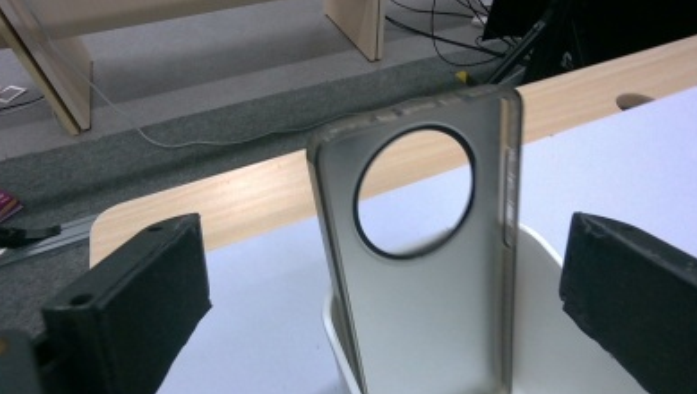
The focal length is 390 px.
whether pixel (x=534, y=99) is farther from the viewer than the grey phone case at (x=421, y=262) yes
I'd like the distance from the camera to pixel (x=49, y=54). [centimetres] ~131.2 cm
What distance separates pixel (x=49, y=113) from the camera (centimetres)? ~156.5 cm
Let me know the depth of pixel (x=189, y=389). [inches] ~8.7 in
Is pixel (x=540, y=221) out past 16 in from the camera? no
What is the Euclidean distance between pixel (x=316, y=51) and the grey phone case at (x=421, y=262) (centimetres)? ~179.9 cm
